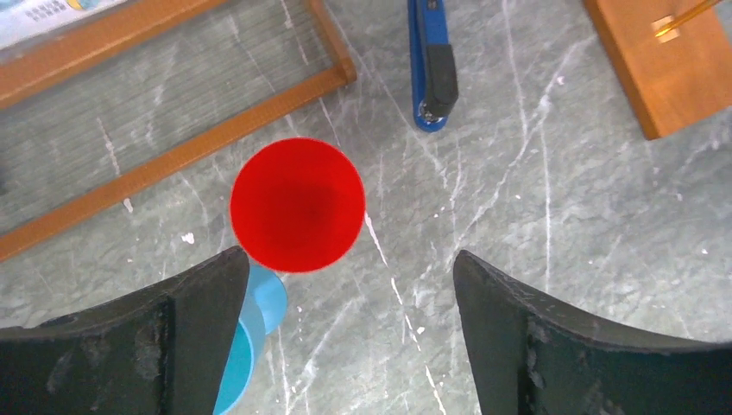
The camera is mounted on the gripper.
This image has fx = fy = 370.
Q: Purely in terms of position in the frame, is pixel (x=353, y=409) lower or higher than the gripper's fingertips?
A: lower
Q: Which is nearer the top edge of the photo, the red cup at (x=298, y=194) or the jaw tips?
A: the red cup at (x=298, y=194)
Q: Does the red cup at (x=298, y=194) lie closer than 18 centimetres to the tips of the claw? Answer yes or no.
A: yes
